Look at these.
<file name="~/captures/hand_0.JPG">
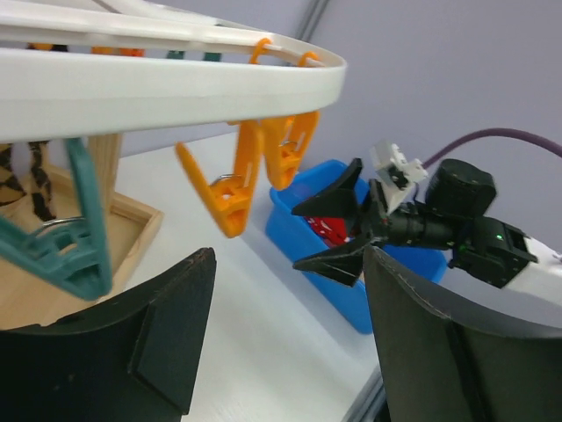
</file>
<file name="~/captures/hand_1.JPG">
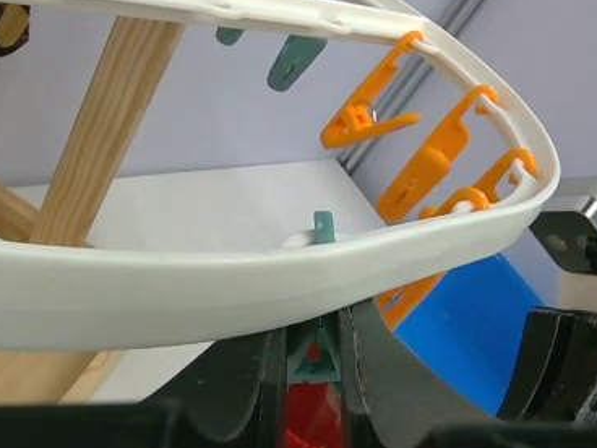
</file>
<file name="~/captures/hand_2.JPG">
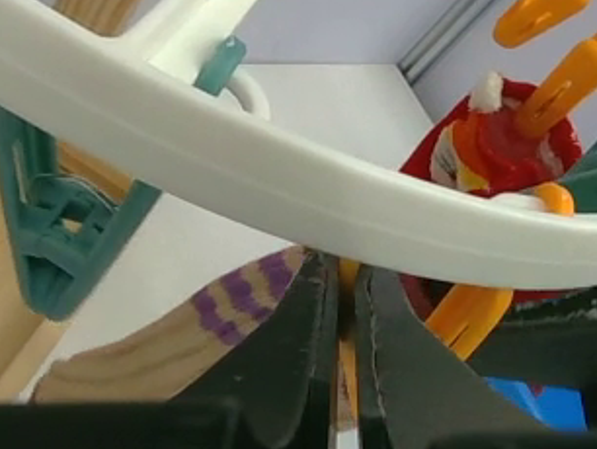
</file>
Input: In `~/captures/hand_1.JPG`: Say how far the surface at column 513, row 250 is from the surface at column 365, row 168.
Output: About 11.8in
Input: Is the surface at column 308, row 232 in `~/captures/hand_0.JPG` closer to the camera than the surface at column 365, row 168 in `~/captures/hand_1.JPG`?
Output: Yes
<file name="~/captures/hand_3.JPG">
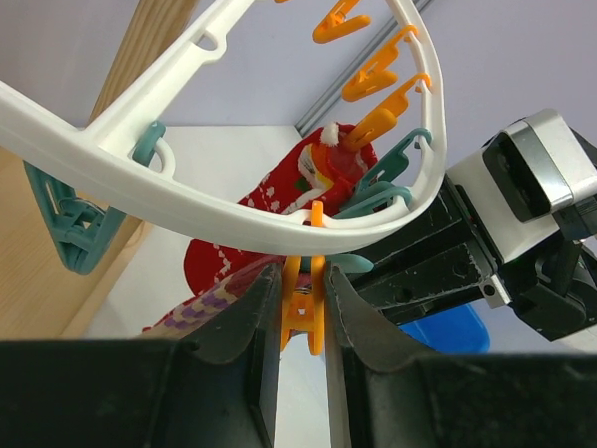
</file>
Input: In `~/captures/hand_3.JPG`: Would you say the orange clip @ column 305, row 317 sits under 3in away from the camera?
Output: No
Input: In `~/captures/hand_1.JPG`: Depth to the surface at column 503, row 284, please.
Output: About 35.3in
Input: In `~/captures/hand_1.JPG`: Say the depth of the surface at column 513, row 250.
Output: About 36.1in
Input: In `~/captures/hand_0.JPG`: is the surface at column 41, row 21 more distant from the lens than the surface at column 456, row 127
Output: No
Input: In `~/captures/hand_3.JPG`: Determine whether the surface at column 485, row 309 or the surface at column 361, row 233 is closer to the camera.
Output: The surface at column 361, row 233
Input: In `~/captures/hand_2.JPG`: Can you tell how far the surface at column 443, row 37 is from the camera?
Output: About 39.8in
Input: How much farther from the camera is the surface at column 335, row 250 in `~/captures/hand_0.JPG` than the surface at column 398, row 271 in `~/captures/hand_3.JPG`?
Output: 7.8in
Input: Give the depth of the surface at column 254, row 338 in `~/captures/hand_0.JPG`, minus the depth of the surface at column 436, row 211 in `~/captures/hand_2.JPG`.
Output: 20.4in
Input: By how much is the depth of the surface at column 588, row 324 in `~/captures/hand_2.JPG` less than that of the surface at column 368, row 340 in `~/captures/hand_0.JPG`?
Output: 21.9in
